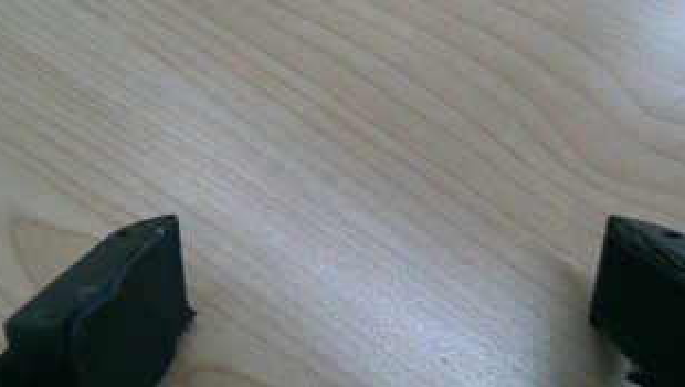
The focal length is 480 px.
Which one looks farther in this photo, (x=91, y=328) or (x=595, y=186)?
(x=595, y=186)

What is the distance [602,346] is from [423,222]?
0.045 meters

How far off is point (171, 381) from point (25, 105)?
0.286 feet

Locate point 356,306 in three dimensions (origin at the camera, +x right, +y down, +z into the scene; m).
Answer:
(0.003, 0.024, 0.101)

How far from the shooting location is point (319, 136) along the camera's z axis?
0.403 feet

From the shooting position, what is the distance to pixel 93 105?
12.9 centimetres

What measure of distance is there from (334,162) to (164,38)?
66 millimetres

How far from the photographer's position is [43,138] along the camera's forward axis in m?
0.124

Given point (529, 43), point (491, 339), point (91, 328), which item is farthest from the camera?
point (529, 43)

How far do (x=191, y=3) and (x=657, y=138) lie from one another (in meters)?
0.137

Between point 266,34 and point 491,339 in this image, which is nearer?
point 491,339

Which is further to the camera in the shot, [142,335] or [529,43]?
[529,43]

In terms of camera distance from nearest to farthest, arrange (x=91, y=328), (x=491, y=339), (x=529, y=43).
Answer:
1. (x=91, y=328)
2. (x=491, y=339)
3. (x=529, y=43)

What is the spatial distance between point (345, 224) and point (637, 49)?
0.100m

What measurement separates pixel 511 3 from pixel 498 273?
88 mm

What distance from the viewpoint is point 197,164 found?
0.391ft

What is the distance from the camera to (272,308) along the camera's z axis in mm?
101

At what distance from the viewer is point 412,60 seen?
135 millimetres

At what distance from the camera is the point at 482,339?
0.097 metres

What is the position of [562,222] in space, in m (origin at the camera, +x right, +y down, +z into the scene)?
(0.051, 0.007, 0.110)

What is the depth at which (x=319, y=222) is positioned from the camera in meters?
0.111

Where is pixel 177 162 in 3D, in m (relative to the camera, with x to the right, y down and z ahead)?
(-0.041, -0.008, 0.120)

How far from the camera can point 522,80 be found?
0.131 metres
